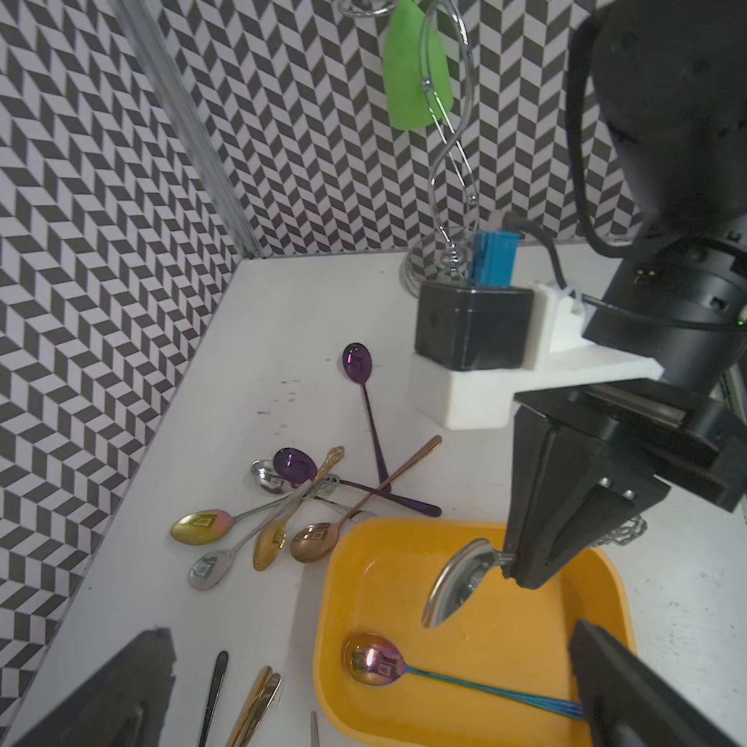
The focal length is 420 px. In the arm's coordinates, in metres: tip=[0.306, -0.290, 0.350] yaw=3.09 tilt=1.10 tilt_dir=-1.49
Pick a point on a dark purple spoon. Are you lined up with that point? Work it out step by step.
Dark purple spoon: at (294, 465)
Spot straight below the gripper: (442, 690)
Gap right in the image ≈ -0.145 m
Gap up in the image ≈ 0.214 m
Image right, in the arm's axes = (cos(yaw), sin(yaw)) = (cos(3.09), sin(3.09)) = (-0.999, 0.052)
Image up, in the arm's axes = (-sin(yaw), cos(yaw)) = (-0.052, -0.999)
Move = gap right × image right + gap up × image up = -0.145 × (-0.999, 0.052) + 0.214 × (-0.052, -0.999) = (0.134, -0.221) m
Goal = tip + move = (0.306, -0.290) + (0.134, -0.221) = (0.440, -0.511) m
Length of the move = √(0.134² + (-0.221)²) = 0.258 m
Lined up (within 0.02 m)? 0.258 ≥ 0.02, so no
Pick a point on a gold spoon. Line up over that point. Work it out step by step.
Gold spoon: at (315, 540)
Spot straight below the gripper: (442, 690)
Gap right in the image ≈ -0.119 m
Gap up in the image ≈ 0.128 m
Image right, in the arm's axes = (cos(yaw), sin(yaw)) = (cos(3.09), sin(3.09)) = (-0.999, 0.052)
Image up, in the arm's axes = (-sin(yaw), cos(yaw)) = (-0.052, -0.999)
Move = gap right × image right + gap up × image up = -0.119 × (-0.999, 0.052) + 0.128 × (-0.052, -0.999) = (0.112, -0.134) m
Goal = tip + move = (0.306, -0.290) + (0.112, -0.134) = (0.418, -0.424) m
Length of the move = √(0.112² + (-0.134)²) = 0.175 m
Lined up before the move (within 0.02 m)? 0.175 ≥ 0.02, so no
